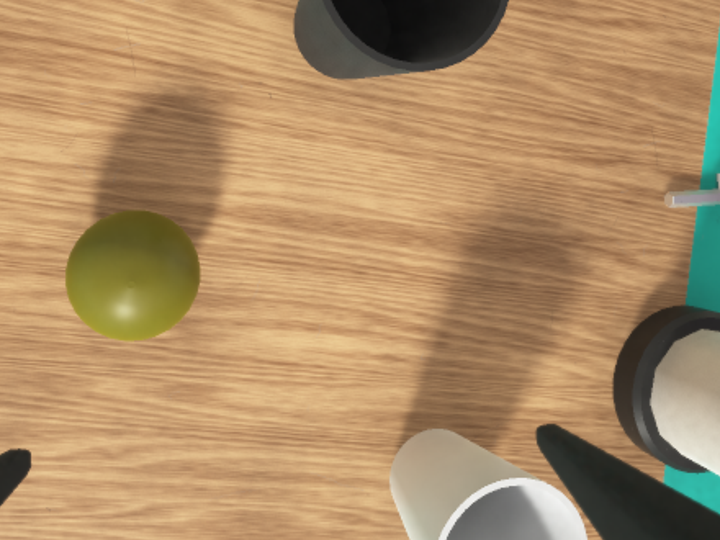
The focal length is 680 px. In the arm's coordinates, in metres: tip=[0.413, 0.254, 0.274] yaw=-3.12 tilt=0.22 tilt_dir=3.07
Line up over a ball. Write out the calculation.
Ball: pixel (133, 275)
Where the gripper would land: (220, 293)
Offset right in the image ~ -0.038 m
Offset up in the image ~ 0.021 m
Image right, in the arm's axes = (cos(yaw), sin(yaw)) = (cos(-3.12), sin(-3.12)) = (-1.000, -0.022)
Image up, in the arm's axes = (-sin(yaw), cos(yaw)) = (0.022, -1.000)
Move = offset right * image right + offset up * image up = -0.038 * (-1.000, -0.022) + 0.021 * (0.022, -1.000) = (0.038, -0.020) m
Goal = tip + move = (0.413, 0.254) + (0.038, -0.020) = (0.451, 0.234) m
Distance to move = sqrt(0.038**2 + (-0.020)**2) = 0.043 m
Lined up to begin with (within 0.02 m)? 0.043 >= 0.02, so no
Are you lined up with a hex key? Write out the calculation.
Hex key: pixel (704, 195)
Where the gripper would land: (220, 293)
Offset right in the image ~ 0.276 m
Offset up in the image ~ 0.034 m
Image right, in the arm's axes = (cos(yaw), sin(yaw)) = (cos(-3.12), sin(-3.12)) = (-1.000, -0.022)
Image up, in the arm's axes = (-sin(yaw), cos(yaw)) = (0.022, -1.000)
Move = offset right * image right + offset up * image up = 0.276 * (-1.000, -0.022) + 0.034 * (0.022, -1.000) = (-0.275, -0.040) m
Goal = tip + move = (0.413, 0.254) + (-0.275, -0.040) = (0.138, 0.214) m
Distance to move = sqrt((-0.275)**2 + (-0.040)**2) = 0.278 m
Lined up (within 0.02 m)? 0.278 >= 0.02, so no
